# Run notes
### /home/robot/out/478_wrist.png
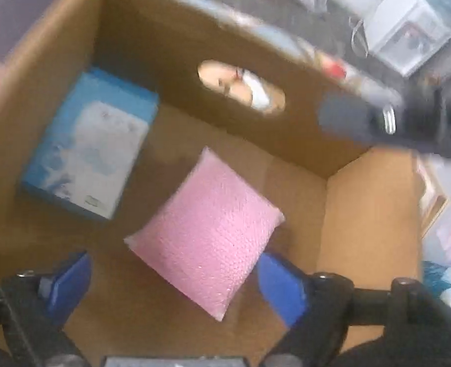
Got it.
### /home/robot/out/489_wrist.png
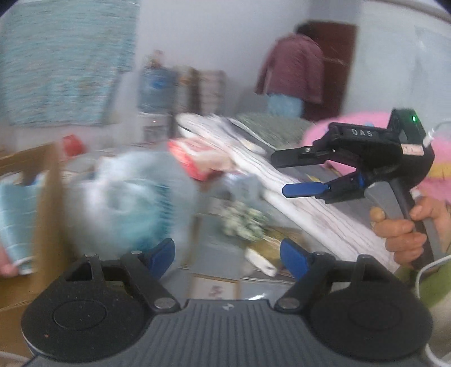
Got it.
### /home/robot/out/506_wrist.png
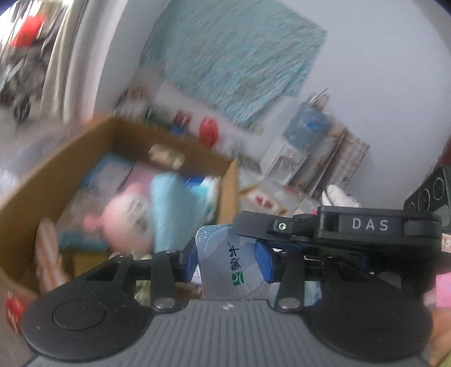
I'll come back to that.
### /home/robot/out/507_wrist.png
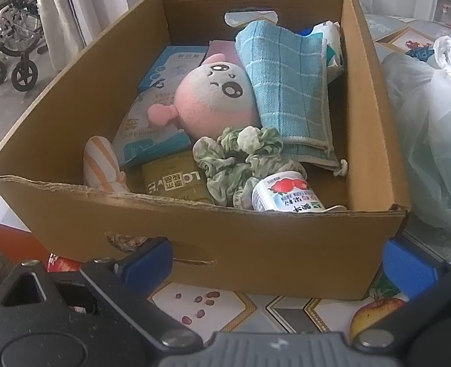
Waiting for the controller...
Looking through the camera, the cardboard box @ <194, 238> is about 19.6 cm away.
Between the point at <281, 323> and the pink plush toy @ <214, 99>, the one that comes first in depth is the point at <281, 323>.
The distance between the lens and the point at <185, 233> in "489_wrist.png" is 28.2 cm.
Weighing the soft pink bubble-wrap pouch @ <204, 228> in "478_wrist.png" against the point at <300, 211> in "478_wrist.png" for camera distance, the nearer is the soft pink bubble-wrap pouch @ <204, 228> in "478_wrist.png".
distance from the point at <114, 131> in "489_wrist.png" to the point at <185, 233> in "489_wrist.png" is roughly 175.9 cm
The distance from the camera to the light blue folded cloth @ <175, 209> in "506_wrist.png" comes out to 29.9 cm.
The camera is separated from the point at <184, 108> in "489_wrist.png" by 177.7 cm.
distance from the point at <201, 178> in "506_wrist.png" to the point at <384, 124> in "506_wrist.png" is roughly 215.7 cm
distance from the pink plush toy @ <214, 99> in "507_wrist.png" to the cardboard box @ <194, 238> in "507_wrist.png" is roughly 14.7 cm
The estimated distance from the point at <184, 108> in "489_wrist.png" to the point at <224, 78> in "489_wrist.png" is 59.5 cm.
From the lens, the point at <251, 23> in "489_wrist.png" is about 177.9 cm away.
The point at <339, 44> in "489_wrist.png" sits 191.1 cm from the camera.
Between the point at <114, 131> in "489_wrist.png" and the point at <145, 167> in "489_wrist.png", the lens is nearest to the point at <145, 167> in "489_wrist.png".
